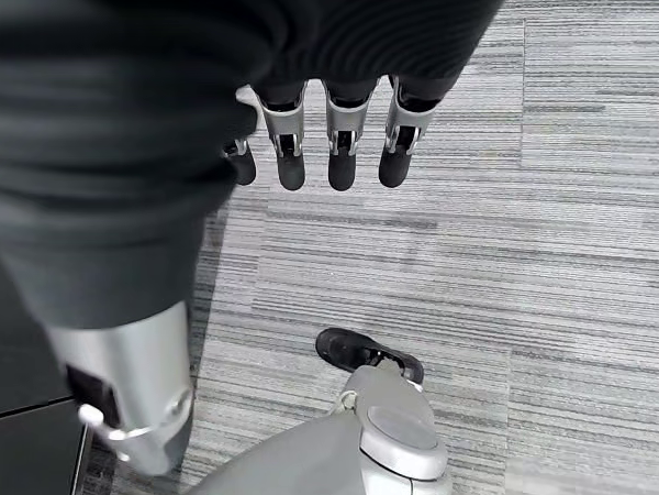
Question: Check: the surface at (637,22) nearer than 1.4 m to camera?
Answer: Yes

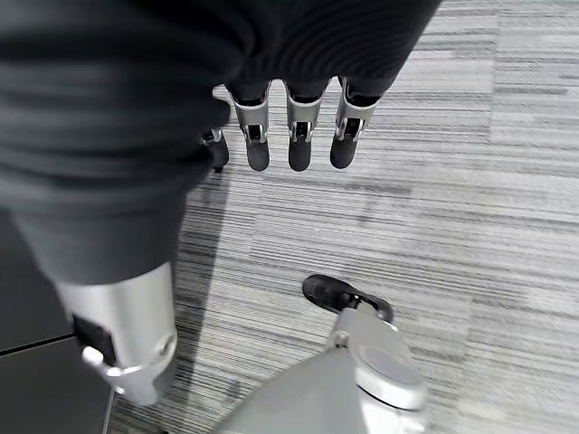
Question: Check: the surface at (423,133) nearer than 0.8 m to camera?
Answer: Yes

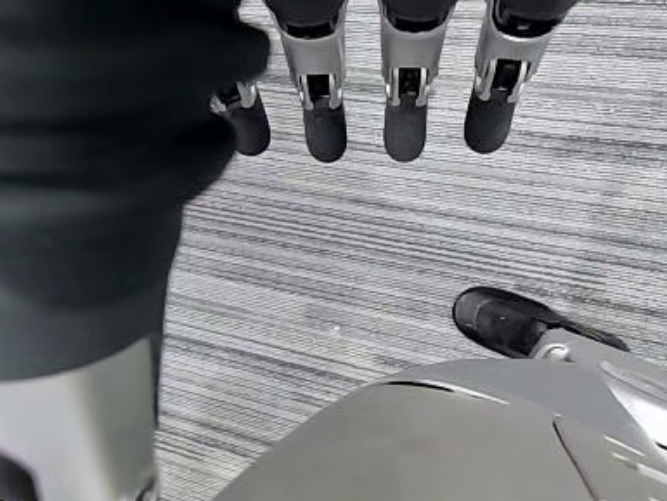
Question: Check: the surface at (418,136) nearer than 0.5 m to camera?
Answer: Yes

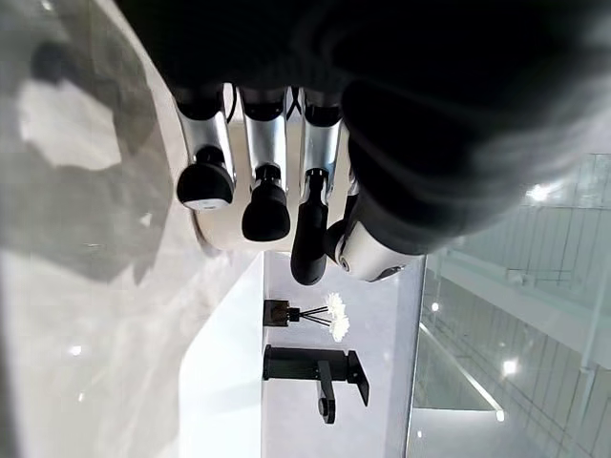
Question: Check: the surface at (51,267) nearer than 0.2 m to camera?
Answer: Yes

